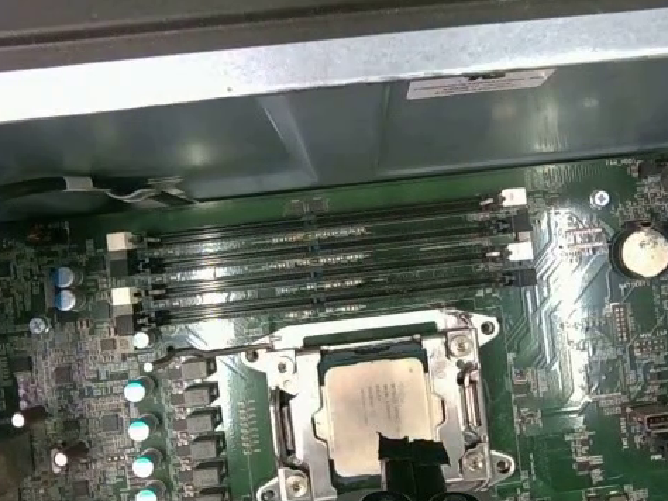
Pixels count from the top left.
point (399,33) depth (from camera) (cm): 8
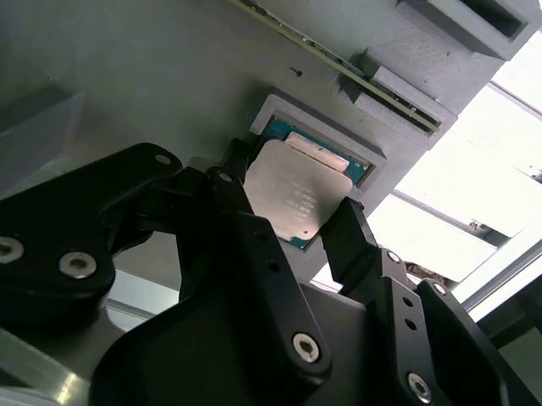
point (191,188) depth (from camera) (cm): 11
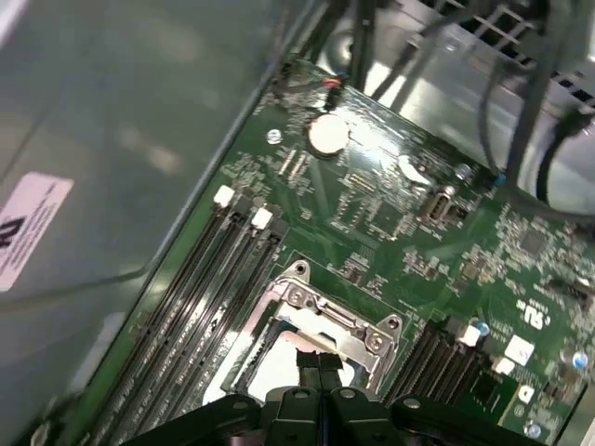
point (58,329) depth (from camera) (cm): 13
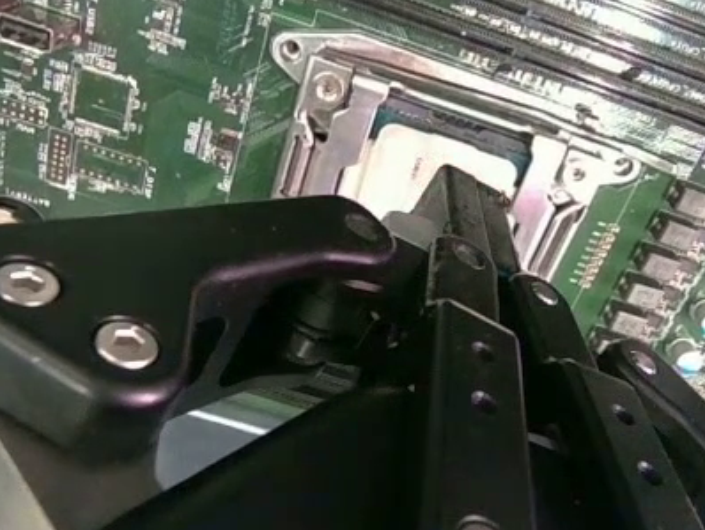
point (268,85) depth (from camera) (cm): 19
